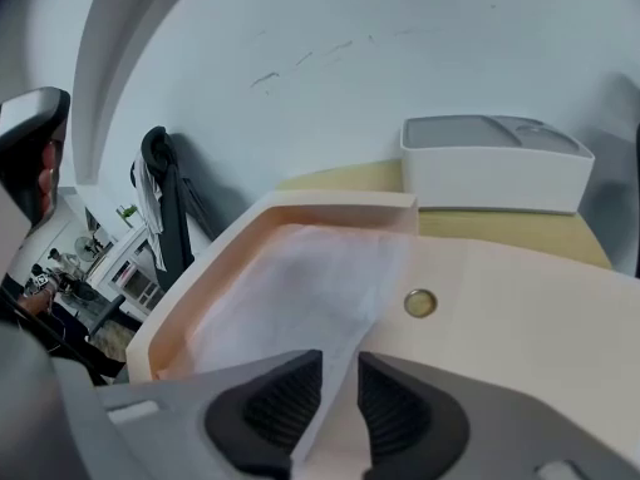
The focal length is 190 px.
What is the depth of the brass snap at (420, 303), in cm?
17.3
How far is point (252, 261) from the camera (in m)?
0.259
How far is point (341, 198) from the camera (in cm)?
21.3
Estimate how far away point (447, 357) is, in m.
0.129
